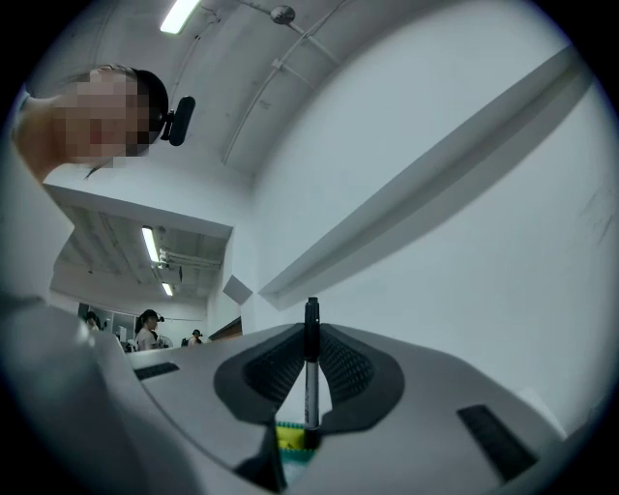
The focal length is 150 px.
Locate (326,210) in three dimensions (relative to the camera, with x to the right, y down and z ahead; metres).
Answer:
(0.065, -0.171, 0.610)

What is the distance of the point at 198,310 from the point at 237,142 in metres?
6.319

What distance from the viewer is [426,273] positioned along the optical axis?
41.1 centimetres

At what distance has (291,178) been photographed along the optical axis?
941 millimetres

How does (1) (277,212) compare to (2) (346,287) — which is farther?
(1) (277,212)

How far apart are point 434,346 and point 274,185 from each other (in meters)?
1.405

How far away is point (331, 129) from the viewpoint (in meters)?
0.707

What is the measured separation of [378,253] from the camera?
56.0cm

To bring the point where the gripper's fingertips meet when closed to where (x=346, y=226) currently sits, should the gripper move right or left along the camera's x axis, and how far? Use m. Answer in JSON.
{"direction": "right", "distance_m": 0.148}

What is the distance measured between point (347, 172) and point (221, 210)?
1.297 meters

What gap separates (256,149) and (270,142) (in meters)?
0.195

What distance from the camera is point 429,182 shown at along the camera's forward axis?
42.4 cm

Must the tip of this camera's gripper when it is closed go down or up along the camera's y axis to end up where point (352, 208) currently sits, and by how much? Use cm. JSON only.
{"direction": "up", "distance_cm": 20.3}

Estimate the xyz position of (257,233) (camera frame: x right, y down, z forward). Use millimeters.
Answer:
(-473, -147, 1243)

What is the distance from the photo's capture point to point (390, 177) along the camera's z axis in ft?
1.324

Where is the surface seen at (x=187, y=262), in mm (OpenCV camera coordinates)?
(-2848, 283, 2759)

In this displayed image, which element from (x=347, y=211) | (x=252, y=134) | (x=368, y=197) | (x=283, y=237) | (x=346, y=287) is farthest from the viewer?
(x=252, y=134)

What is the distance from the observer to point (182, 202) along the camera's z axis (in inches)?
41.32

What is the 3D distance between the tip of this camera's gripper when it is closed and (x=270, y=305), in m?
1.039

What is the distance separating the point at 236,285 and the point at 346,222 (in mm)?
971

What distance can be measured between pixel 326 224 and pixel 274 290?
709mm

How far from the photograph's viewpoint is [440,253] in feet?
1.260

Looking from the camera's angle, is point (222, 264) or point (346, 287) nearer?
point (346, 287)

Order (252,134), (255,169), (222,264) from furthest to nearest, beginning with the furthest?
(222,264) → (255,169) → (252,134)

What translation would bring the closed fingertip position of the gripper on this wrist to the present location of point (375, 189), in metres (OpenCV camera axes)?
(0.220, -0.256, 0.334)

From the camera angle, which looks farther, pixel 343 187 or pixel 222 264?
pixel 222 264

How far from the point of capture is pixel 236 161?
165.1cm
